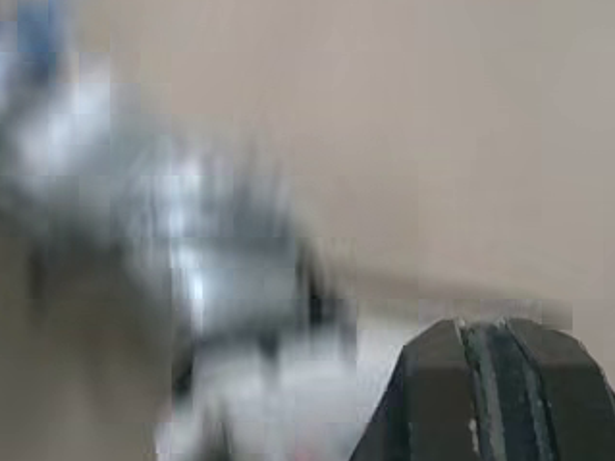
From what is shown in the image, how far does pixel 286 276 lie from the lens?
26.0cm

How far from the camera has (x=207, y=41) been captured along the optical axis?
40.1cm

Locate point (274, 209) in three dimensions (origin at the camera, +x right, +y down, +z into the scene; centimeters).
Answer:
(-1.1, -0.7, 27.7)

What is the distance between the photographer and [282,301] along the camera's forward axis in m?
0.25

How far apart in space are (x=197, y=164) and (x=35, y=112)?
0.178 feet

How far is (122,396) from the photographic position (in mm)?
280

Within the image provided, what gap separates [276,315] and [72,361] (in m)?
0.09

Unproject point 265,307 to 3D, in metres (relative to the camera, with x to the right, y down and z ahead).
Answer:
(-0.013, 0.025, 0.247)

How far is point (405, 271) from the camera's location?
335mm

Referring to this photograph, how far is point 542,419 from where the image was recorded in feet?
0.22

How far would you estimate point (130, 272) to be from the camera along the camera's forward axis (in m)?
0.30

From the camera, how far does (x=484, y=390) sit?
0.07m

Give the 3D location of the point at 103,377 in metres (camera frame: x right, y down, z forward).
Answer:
(-0.072, 0.053, 0.283)

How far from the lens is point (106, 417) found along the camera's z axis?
274 millimetres

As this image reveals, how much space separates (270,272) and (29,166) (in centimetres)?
8.7

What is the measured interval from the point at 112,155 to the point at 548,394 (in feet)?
0.73

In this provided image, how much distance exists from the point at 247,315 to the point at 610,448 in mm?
185
